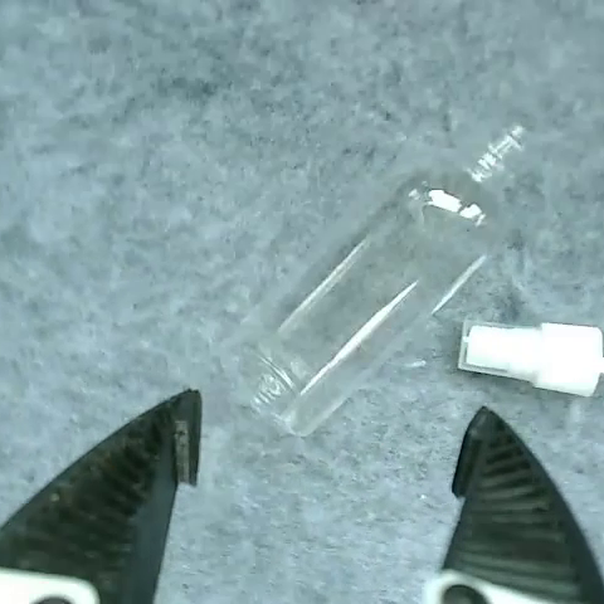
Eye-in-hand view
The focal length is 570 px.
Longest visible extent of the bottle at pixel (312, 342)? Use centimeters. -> 13.0
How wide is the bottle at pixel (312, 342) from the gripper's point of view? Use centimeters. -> 4.1
